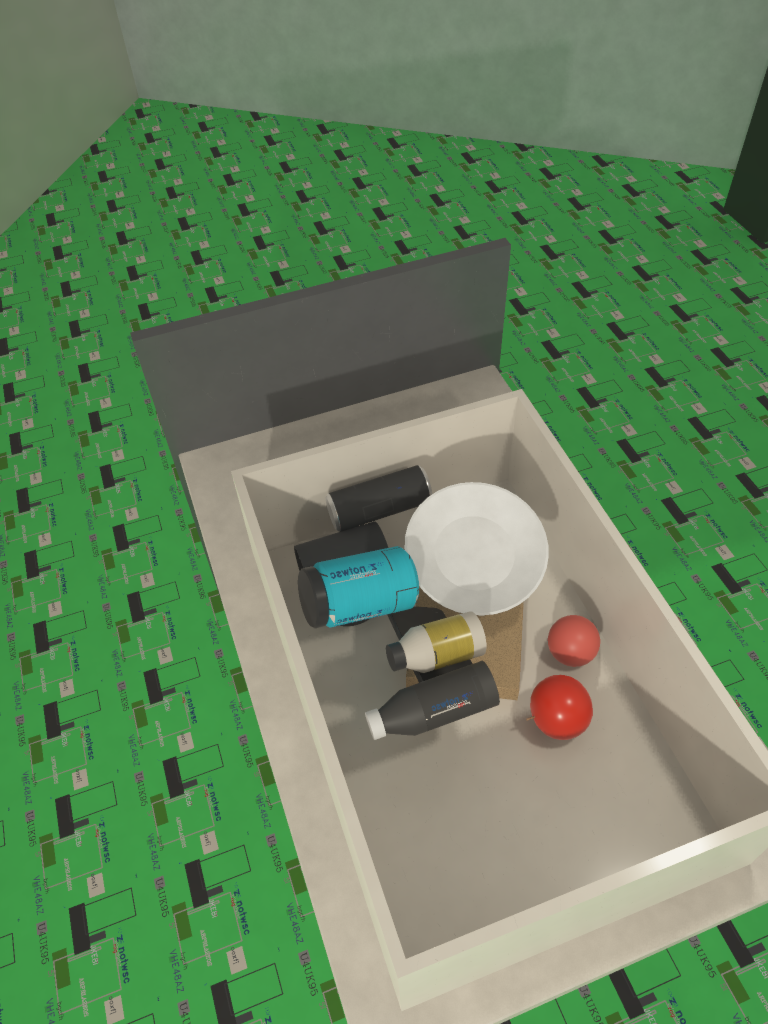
farther from camera: the ball at (574, 640) or the bottle at (436, 702)? The ball
Which of the can at (378, 498) and the point at (698, 635) is at the greater distance from the camera? The point at (698, 635)
Tell me which of the point at (395, 301) and the point at (616, 957) sits nearer to the lens. The point at (616, 957)
How far does the bottle at (436, 702) sit from the point at (704, 743)? No need to be exact. ~294 millimetres
Calculate the distance from the can at (378, 498) to the point at (698, 635). No need to be exact. ~1301 millimetres
